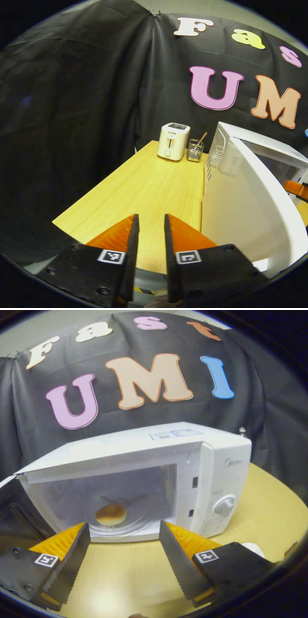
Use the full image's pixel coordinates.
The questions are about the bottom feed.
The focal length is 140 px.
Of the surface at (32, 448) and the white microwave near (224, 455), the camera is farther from the surface at (32, 448).
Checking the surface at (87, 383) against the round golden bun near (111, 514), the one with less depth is the round golden bun near (111, 514).
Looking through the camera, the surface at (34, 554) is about 43 mm away.
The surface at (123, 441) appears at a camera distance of 261 mm.
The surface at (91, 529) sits 270 mm from the camera.
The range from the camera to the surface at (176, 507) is 246 mm.
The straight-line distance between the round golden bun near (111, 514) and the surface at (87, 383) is 640 mm.
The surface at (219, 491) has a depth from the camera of 197 mm.
